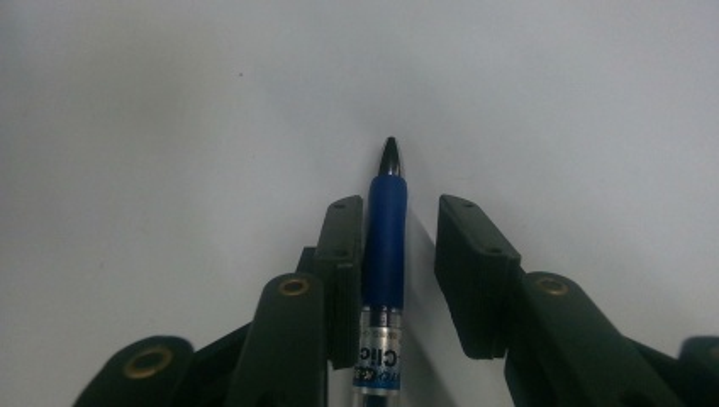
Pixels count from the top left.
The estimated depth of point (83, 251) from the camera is 10.7 cm.
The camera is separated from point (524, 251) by 10.9 cm.
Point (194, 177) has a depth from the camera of 11.8 cm.
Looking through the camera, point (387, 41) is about 14.3 cm away.
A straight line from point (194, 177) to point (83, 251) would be 3.7 cm long.
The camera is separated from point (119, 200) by 11.4 cm.
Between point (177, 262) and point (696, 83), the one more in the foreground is point (177, 262).
